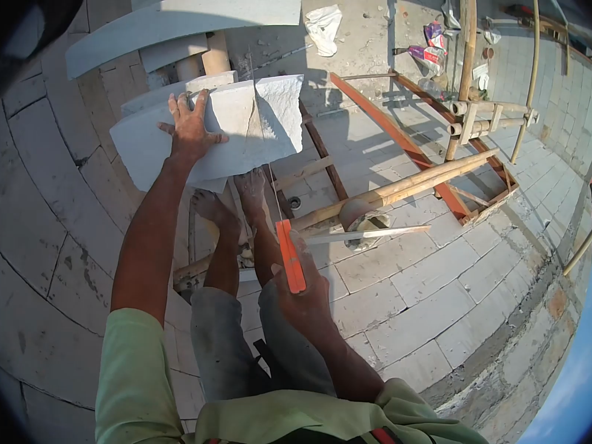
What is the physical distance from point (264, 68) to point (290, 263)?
2.380 metres

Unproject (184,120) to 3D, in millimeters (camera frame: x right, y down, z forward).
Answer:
(-205, -184, 347)

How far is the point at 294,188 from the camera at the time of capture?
5.273 ft

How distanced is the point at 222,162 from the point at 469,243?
1423 mm

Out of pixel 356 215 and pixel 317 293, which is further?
pixel 356 215

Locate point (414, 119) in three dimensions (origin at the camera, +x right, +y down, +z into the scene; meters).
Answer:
(1.505, -1.318, 2.398)

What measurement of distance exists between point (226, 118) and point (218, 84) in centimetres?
10.2

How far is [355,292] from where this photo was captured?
1066mm

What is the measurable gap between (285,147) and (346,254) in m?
0.871

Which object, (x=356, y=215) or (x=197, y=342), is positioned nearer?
(x=197, y=342)

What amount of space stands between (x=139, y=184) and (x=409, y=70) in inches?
139.12

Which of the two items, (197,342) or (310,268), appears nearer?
(310,268)

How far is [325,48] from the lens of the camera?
188.3 centimetres

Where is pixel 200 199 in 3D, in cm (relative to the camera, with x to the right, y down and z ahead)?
(-31.8, -7.4, 70.9)

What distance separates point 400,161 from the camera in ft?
5.792

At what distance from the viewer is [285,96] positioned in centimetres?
42.8

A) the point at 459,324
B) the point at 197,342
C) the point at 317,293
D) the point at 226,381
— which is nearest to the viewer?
the point at 317,293

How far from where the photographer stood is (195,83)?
40.2 centimetres

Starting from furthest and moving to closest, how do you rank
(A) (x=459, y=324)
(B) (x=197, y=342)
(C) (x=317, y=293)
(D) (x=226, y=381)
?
1. (A) (x=459, y=324)
2. (B) (x=197, y=342)
3. (D) (x=226, y=381)
4. (C) (x=317, y=293)

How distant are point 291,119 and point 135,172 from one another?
0.408 m

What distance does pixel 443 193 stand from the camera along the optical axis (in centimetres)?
132.1

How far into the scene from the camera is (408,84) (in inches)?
80.79

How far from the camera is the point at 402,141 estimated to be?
1.508m
